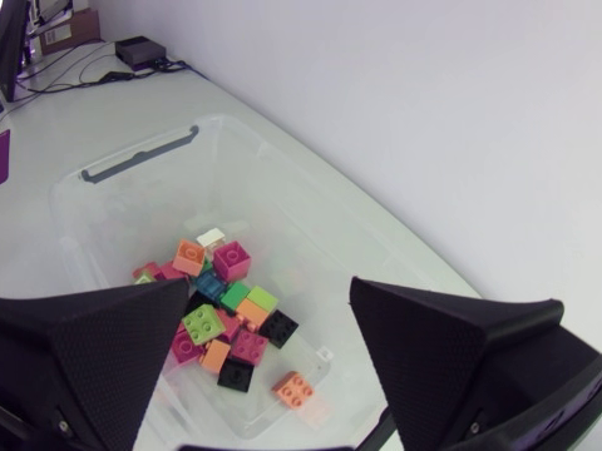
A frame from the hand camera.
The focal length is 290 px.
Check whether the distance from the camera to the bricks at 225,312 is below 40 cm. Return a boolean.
True
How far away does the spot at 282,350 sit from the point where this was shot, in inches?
Looks like 11.9 in.
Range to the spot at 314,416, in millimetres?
The depth is 262 mm.
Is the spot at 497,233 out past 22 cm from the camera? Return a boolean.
True
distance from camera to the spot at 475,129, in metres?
Roughly 0.327 m from the viewpoint.
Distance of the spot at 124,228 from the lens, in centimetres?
I'd estimate 25.1 cm.
